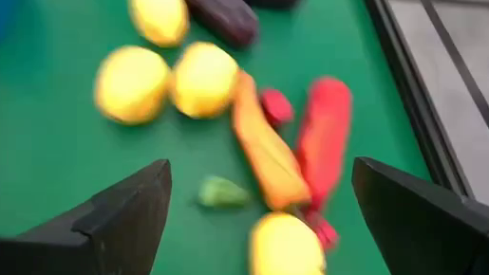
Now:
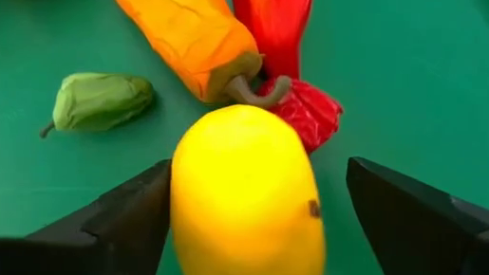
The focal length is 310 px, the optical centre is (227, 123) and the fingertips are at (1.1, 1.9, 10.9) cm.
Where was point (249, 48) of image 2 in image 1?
[303, 193]
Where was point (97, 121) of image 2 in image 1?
[225, 206]
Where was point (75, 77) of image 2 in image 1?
[220, 179]
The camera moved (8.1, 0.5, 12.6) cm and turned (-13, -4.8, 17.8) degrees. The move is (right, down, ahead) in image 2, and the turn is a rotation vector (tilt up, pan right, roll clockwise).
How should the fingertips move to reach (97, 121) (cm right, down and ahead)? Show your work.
Same point in image 1: (225, 206)
Lens distortion: small
Without the rotation = (225, 206) rotated by (13, 4.8, -17.8) degrees = (264, 128)
Disparity in x = 264 - 97 = 167 px
Pixels from centre = 264 - 227 = 37 px
Depth = (focal length × move right - pixels from centre × move ahead) / disparity = (310 × 8.1 - 37 × 12.6) / 167 = (2511 - 466.2) / 167 = 2044.8 / 167 = 12.2 cm
Right of the camera = (x - centre x) × depth / focal length = (97 - 227) × 12.2 / 310 = -5.1 cm
Down from the camera = (y - centre y) × depth / focal length = (121 - 123) × 12.2 / 310 = -0.1 cm
Offset = (right, down, depth) - fingertips = (-5.1, -0.1, 12.2) - (1.1, 1.9, 10.9) = (-6.2, -2.0, 1.3) cm
Between the fingers? no
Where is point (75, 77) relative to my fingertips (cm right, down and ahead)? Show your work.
Same point in image 1: (220, 179)
Lens distortion: small
Without the rotation = (220, 179) rotated by (13, 4.8, -17.8) degrees = (252, 105)
Disparity in x = 252 - 75 = 177 px
Pixels from centre = 252 - 227 = 25 px
Depth = (focal length × move right - pixels from centre × move ahead) / disparity = (310 × 8.1 - 25 × 12.6) / 177 = (2511 - 315) / 177 = 2196 / 177 = 12.4 cm
Right of the camera = (x - centre x) × depth / focal length = (75 - 227) × 12.4 / 310 = -6.1 cm
Down from the camera = (y - centre y) × depth / focal length = (77 - 123) × 12.4 / 310 = -1.8 cm
Offset = (right, down, depth) - fingertips = (-6.1, -1.8, 12.4) - (1.1, 1.9, 10.9) = (-7.2, -3.7, 1.5) cm
Between the fingers? no
